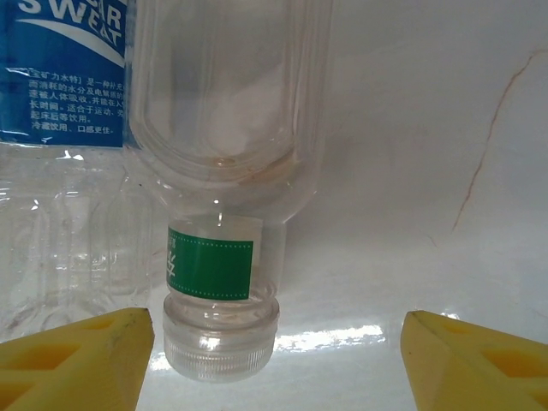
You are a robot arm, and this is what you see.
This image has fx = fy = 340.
- Would you mind estimating how wide the green-white label is in cm?
- roughly 1.8 centimeters
- Let me know the depth of the green-white label. Answer in cm.
- roughly 9.9 centimeters
